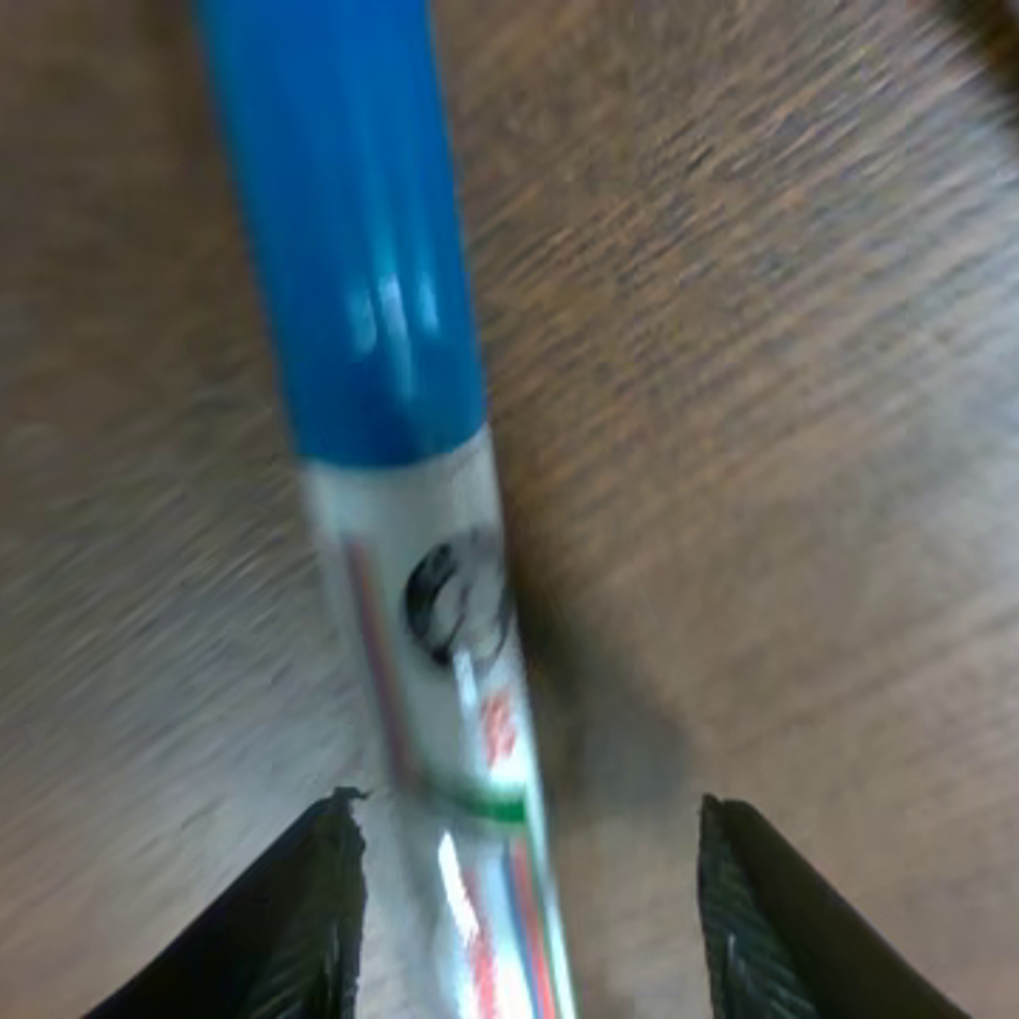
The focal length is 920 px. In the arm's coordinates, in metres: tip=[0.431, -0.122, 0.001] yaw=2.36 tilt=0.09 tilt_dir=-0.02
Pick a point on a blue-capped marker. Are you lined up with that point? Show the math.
Blue-capped marker: pixel (321, 60)
Going straight down, the gripper lands at: (533, 843)
Error right in the image ≈ -0.012 m
Error up in the image ≈ 0.074 m
Image right, in the arm's axes = (cos(yaw), sin(yaw)) = (cos(2.36), sin(2.36)) = (-0.710, 0.704)
Image up, in the arm's axes = (-sin(yaw), cos(yaw)) = (-0.704, -0.710)
Move = error right × image right + error up × image up = -0.012 × (-0.710, 0.704) + 0.074 × (-0.704, -0.710) = (-0.044, -0.061) m
Goal = tip + move = (0.431, -0.122) + (-0.044, -0.061) = (0.387, -0.183) m
Distance to move = √((-0.044)² + (-0.061)²) = 0.075 m
Lined up (within 0.02 m)? 0.075 ≥ 0.02, so no
